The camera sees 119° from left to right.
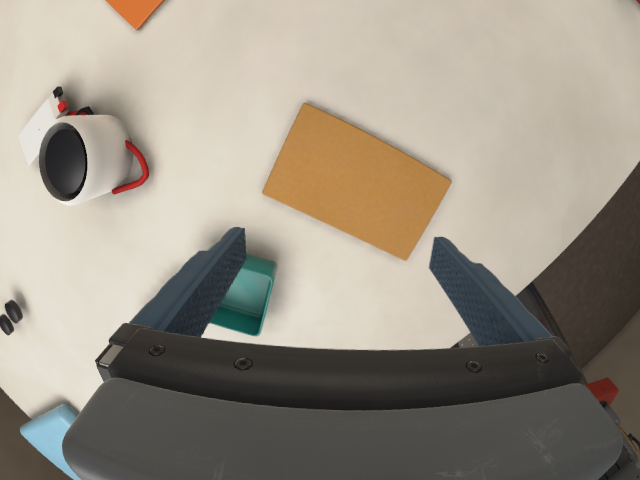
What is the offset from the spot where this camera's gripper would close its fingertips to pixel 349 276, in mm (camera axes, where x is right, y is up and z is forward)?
(29, -47, 231)

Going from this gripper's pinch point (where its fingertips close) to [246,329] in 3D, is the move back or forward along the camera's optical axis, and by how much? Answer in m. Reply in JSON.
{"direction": "forward", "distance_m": 0.217}

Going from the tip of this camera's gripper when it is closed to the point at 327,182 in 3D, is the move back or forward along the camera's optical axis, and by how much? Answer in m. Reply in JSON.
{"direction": "forward", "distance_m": 0.178}

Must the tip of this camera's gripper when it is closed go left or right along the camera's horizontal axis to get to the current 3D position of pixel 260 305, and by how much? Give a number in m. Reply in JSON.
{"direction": "left", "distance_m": 0.104}

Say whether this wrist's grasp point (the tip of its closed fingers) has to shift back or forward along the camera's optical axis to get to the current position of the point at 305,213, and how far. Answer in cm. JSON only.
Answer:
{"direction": "forward", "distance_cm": 19.3}

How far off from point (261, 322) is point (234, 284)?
7.4 cm

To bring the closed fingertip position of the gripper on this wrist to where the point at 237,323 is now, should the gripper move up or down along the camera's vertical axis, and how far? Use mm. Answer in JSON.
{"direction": "down", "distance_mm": 117}

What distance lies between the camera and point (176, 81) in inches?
13.63

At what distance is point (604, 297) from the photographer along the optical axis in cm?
132.0

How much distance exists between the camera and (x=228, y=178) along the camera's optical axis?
0.393 m

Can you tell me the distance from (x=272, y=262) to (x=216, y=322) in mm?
121

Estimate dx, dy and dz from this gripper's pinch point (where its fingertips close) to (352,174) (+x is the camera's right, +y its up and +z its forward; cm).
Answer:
(2.7, 8.8, 17.4)

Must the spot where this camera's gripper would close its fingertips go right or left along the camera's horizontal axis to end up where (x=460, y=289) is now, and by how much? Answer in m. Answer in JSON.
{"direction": "right", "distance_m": 0.063}

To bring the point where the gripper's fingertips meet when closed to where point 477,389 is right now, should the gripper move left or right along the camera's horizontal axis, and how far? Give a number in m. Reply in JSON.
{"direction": "right", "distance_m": 0.024}

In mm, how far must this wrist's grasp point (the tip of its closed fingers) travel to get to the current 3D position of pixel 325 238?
212

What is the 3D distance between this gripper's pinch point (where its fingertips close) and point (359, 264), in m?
0.230

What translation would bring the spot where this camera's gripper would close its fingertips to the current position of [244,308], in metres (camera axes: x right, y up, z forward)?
(-0.130, -0.100, 0.249)

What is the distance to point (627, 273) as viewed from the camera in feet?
4.151

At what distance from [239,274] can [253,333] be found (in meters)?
0.088

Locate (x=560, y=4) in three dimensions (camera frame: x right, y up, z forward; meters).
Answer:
(0.383, 0.375, 0.279)
